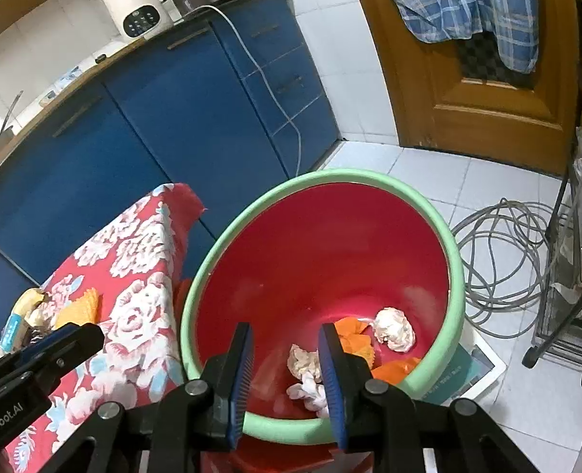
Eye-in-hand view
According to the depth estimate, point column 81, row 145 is 564 millimetres from the camera.
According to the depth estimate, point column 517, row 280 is 622 millimetres from the camera.
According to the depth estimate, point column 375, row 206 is 287 millimetres from the camera.
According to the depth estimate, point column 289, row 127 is 1081 millimetres from the camera.
